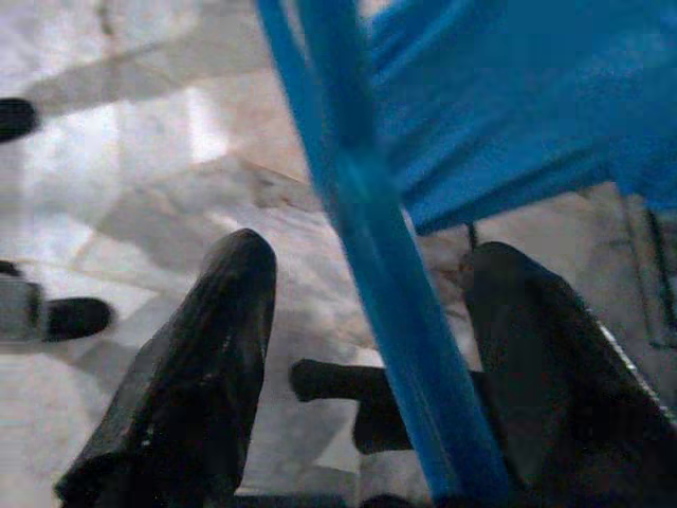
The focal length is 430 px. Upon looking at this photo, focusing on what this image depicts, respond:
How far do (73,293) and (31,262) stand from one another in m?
0.076

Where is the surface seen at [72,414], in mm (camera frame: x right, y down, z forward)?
(-405, 249, 657)

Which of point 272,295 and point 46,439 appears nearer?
point 272,295

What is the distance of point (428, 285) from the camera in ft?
0.285

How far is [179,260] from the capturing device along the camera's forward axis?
73.6cm

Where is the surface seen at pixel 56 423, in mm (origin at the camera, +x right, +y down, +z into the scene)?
(-424, 261, 650)

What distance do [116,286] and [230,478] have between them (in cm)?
71.3

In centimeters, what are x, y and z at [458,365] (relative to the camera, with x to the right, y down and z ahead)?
(2.4, 2.2, 8.4)

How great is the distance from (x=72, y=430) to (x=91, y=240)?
29.2cm

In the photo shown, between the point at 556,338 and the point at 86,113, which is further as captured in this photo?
the point at 86,113

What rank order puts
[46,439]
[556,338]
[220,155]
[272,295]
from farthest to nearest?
[220,155]
[46,439]
[272,295]
[556,338]

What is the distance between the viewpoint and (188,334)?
0.066 meters

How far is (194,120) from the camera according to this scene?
2.584 feet

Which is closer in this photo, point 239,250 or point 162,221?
point 239,250

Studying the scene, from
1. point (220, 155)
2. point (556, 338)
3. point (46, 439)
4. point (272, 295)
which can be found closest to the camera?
point (556, 338)

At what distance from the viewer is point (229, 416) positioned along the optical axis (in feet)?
0.217

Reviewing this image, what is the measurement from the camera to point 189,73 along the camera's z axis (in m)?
0.802

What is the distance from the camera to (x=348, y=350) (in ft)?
2.698

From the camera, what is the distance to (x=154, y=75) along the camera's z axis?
2.554ft

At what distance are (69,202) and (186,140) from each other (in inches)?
8.58

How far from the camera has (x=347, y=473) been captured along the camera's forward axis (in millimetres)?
780

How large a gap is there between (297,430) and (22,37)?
81.0cm

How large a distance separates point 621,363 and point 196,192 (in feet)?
2.527
